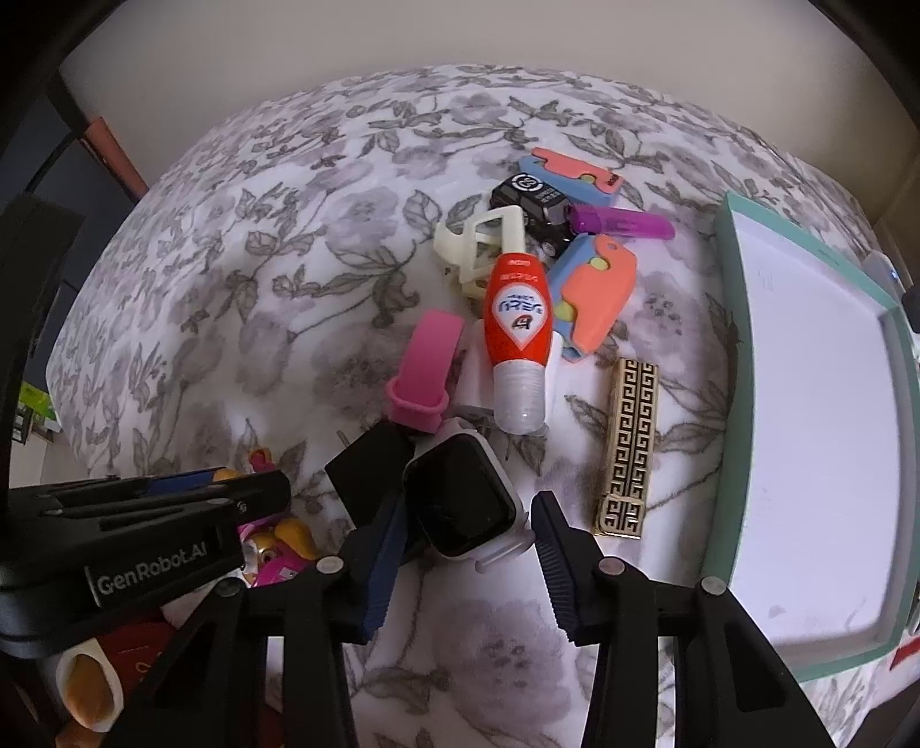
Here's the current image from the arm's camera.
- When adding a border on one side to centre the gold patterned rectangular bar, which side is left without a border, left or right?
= left
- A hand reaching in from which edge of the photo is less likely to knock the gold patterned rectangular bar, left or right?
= left
